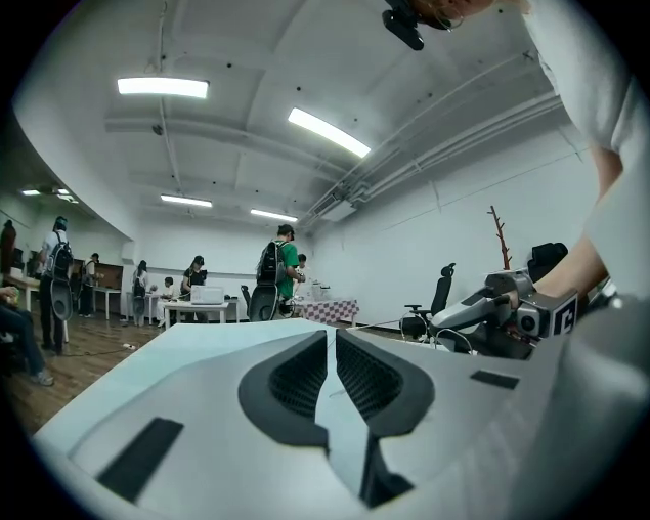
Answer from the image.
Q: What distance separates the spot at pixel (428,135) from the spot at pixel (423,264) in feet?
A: 8.0
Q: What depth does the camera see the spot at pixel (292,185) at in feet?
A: 11.7
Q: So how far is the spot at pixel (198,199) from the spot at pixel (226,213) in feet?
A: 4.0
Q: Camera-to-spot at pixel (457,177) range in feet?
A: 6.5
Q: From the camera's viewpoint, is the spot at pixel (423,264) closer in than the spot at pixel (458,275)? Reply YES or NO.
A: NO
